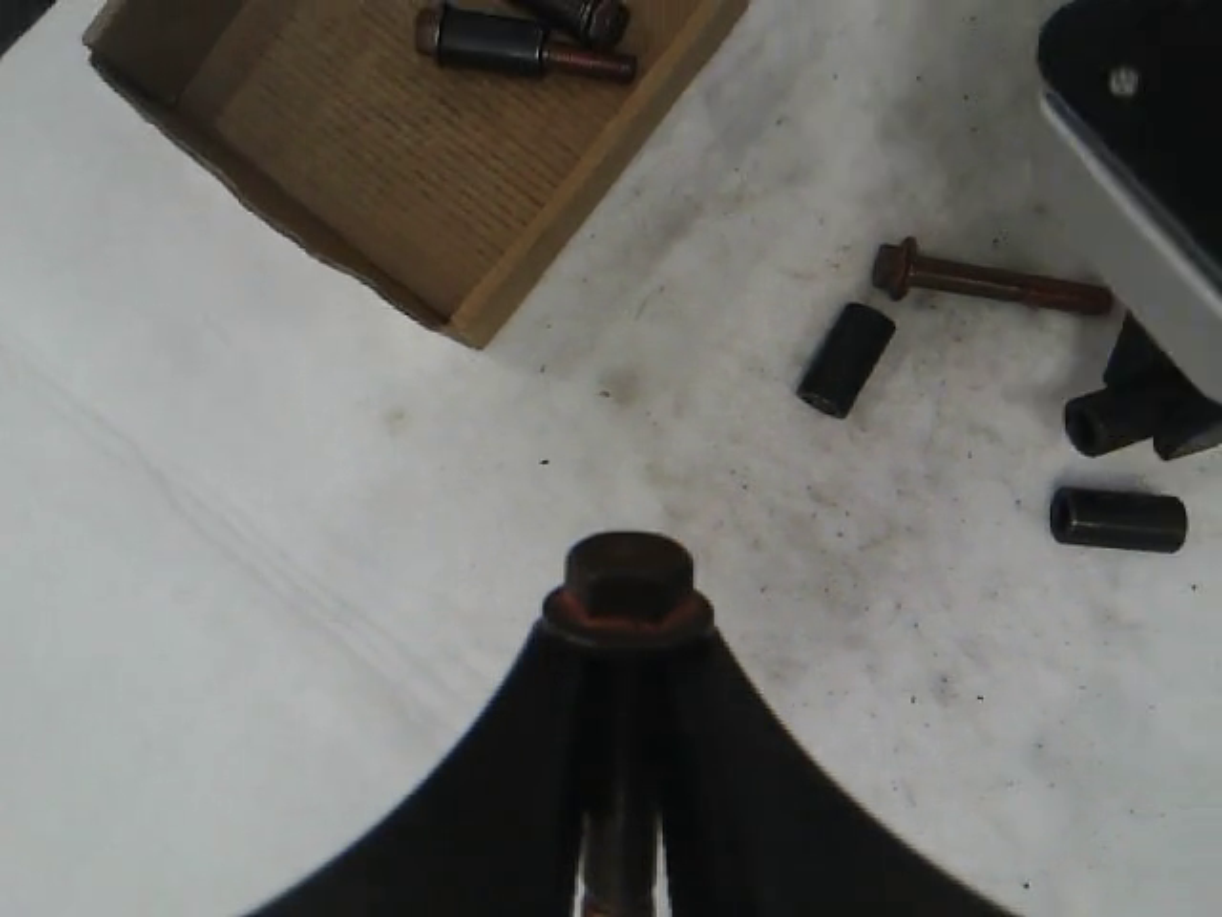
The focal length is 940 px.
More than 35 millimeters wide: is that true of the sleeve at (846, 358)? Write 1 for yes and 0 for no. 0
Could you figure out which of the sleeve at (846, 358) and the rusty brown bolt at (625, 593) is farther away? the sleeve
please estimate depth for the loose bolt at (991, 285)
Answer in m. 0.299 meters
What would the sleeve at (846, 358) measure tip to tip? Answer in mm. 36 millimeters
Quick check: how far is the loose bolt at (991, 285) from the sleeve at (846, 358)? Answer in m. 0.052 meters
